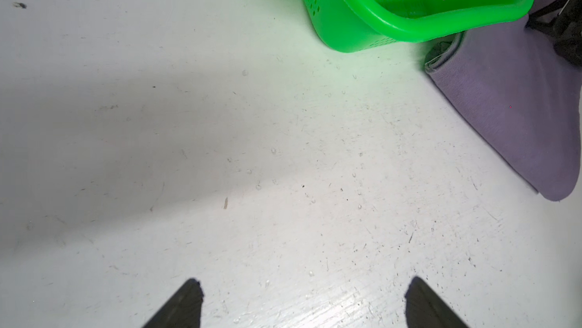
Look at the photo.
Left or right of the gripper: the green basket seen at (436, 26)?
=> right
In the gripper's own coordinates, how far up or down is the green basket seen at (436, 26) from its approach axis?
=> 6.8 cm up.
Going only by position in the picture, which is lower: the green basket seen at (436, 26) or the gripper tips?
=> The gripper tips.
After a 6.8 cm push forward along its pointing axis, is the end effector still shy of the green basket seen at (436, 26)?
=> Yep.
